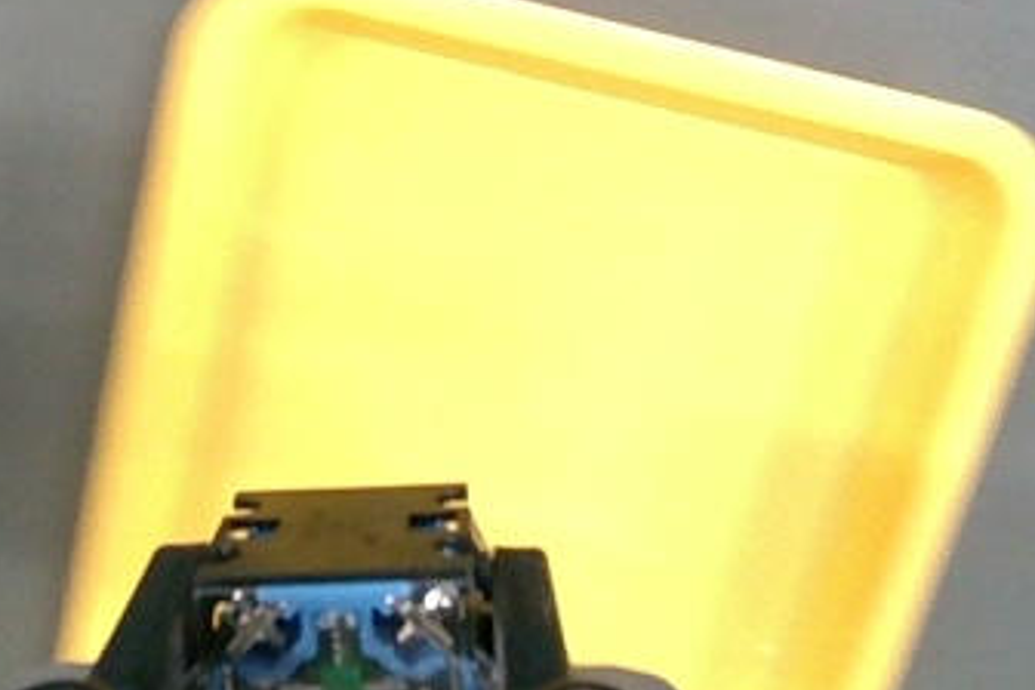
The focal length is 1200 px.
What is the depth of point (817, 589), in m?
0.406
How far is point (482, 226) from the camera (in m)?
0.376
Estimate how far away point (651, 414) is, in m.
0.394
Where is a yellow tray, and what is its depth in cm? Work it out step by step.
Location: (691, 300)
Edge pixels: (125, 293), (982, 454)
Size in pixels = sqrt((982 - 125)^2 + (454 - 293)^2) = 872 px
True size ≈ 26.8 cm
Depth = focal length * true size / size in pixels = 1200 * 26.8 / 872 = 36.9 cm
